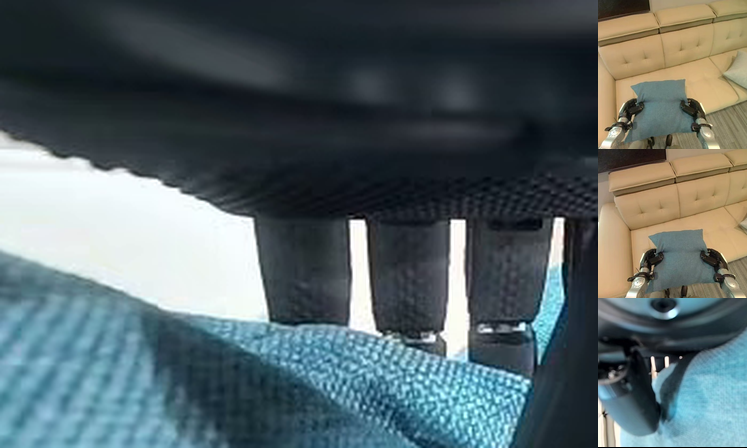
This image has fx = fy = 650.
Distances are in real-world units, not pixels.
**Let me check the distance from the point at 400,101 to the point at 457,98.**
roughly 0.6 cm

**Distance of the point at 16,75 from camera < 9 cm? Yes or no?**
yes

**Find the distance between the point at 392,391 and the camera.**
roughly 10.5 cm

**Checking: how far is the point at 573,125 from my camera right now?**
roughly 6.3 cm

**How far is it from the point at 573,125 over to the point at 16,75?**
roughly 5.5 cm

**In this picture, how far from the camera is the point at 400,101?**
roughly 6.4 cm

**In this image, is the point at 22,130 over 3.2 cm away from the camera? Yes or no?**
yes

